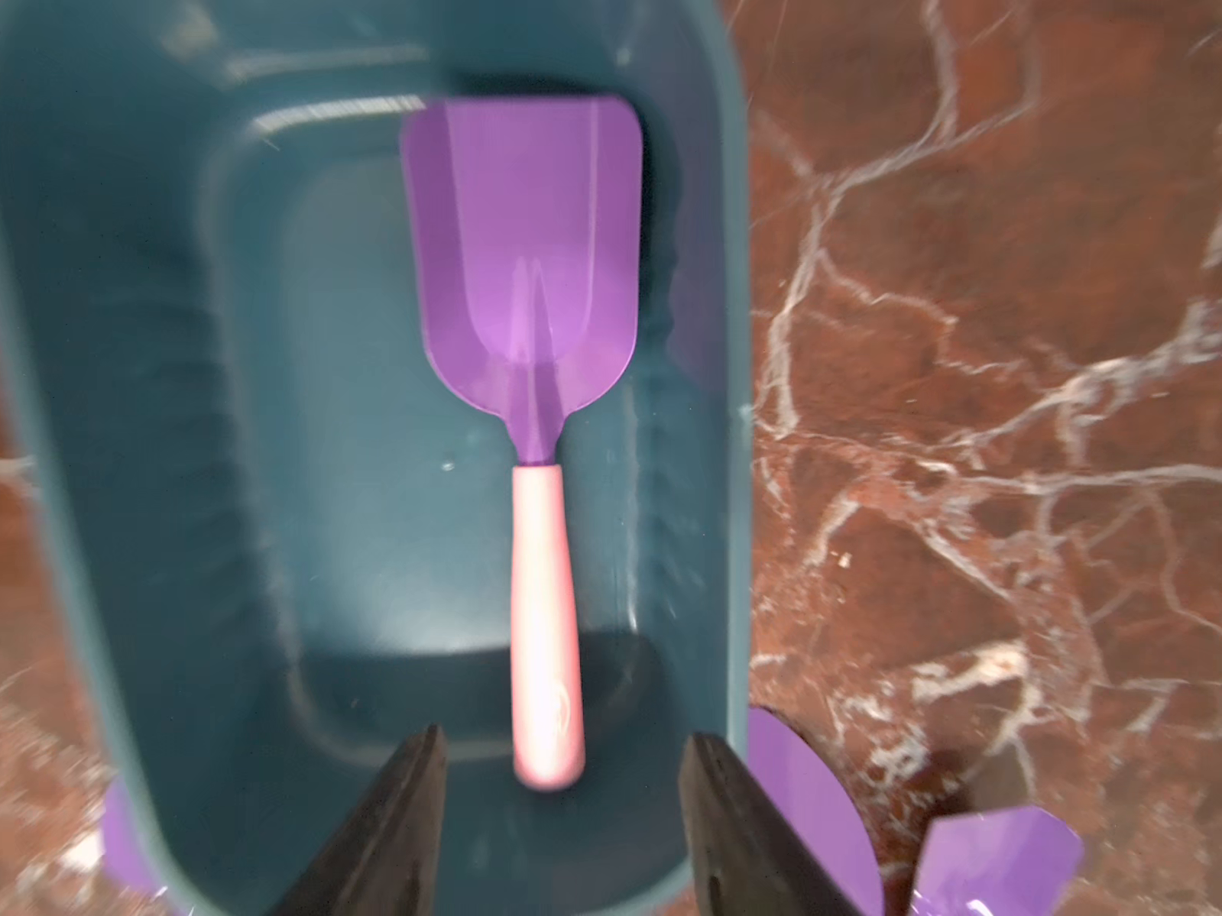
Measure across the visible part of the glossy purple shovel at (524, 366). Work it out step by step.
Actual size ≈ 20.0 cm
Edges: (520, 99), (532, 787)
Size in pixels = sqrt((532 - 520)^2 + (787 - 99)^2) = 688 px
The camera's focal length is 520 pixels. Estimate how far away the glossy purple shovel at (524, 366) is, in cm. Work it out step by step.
Depth = focal length * actual size / size in pixels = 520 * 20.0 / 688 = 15.1 cm
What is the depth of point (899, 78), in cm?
17.4
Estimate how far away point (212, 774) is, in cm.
15.9
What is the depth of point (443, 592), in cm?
19.5
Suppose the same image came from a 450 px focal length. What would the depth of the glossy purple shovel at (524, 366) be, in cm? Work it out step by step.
Depth = focal length * actual size / size in pixels = 450 * 20.0 / 688 = 13.1 cm
